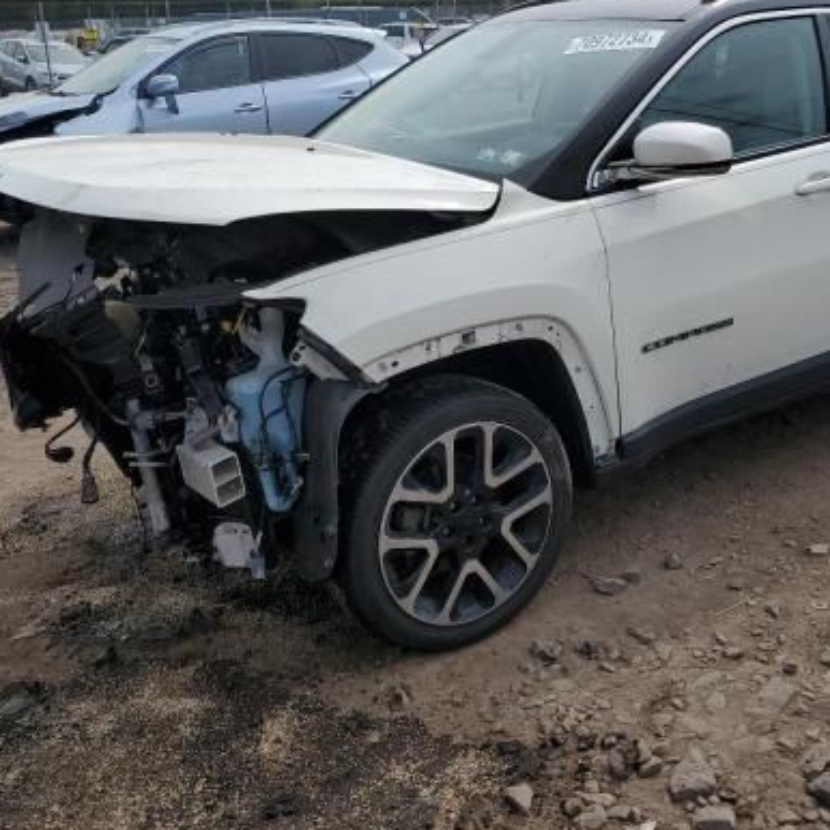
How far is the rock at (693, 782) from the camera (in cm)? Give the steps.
Edge pixels: (668, 782), (717, 781)
Actual span: about 11.9 cm
Span in the image = sqrt((717 - 668)^2 + (782 - 781)^2) = 49 px
Focal length: about 1110 px
Distance from the camera = focal length * actual span / span in the image = 1110 * 11.9 / 49 = 269.6 cm
